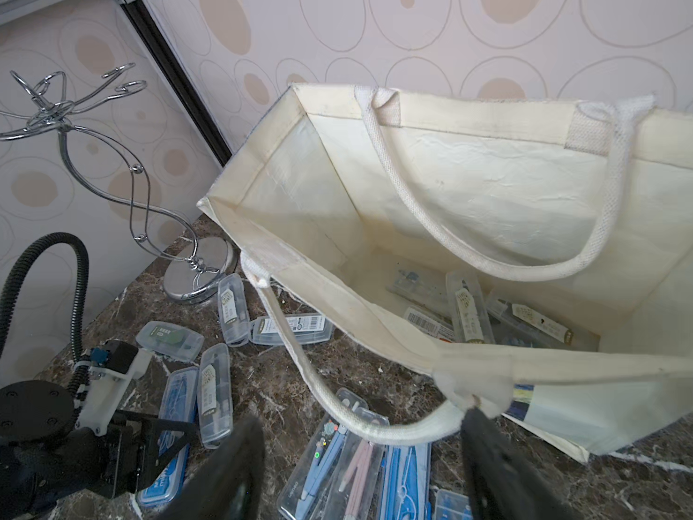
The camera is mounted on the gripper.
Query: Is 22 centimeters more than the distance from the fingertips to the canvas bag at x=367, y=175? Answer in JSON.
Result: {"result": false}
